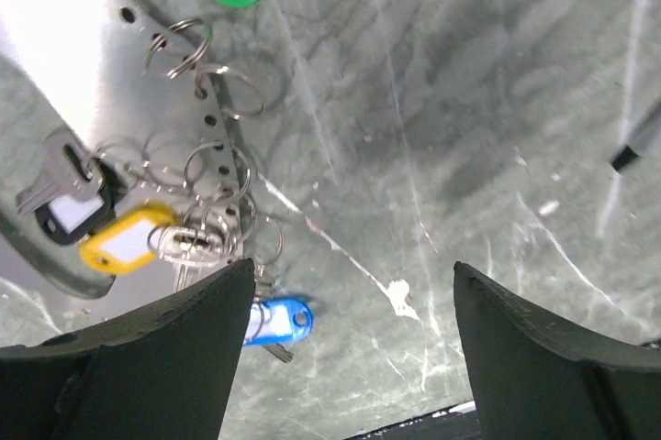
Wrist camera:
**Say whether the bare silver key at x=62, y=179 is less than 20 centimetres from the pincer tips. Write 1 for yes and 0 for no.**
1

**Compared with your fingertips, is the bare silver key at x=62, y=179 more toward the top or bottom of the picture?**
The bare silver key at x=62, y=179 is nearer the top of the picture than the fingertips.

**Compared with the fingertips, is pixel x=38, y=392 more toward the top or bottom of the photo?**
Pixel x=38, y=392 is nearer the bottom of the photo than the fingertips.

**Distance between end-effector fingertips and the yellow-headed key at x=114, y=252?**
The yellow-headed key at x=114, y=252 is 4.1 inches away.

